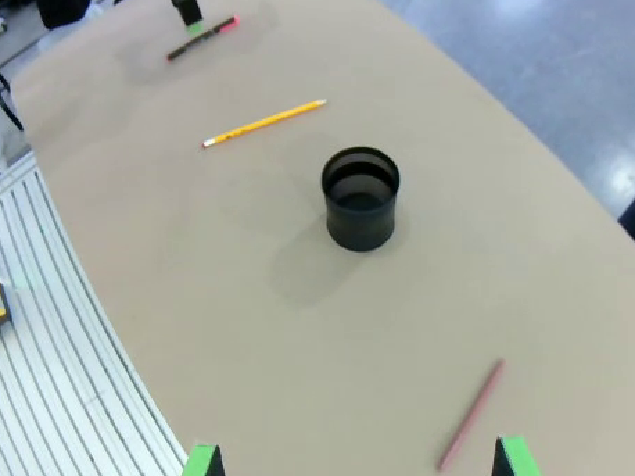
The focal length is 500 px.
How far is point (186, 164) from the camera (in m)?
0.638
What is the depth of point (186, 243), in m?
0.603
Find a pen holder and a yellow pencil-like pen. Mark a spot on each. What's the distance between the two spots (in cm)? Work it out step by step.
Pen holder: pixel (361, 179), depth ~ 56.6 cm
Yellow pencil-like pen: pixel (318, 103), depth ~ 66.0 cm
Gap across the image ~ 14.9 cm
Depth gap = 66.0 - 56.6 = 9.4 cm
Distance = sqrt(gap across the image**2 + depth gap**2) = sqrt(14.9**2 + 9.4**2) = 17.6 cm
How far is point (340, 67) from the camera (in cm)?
68.5
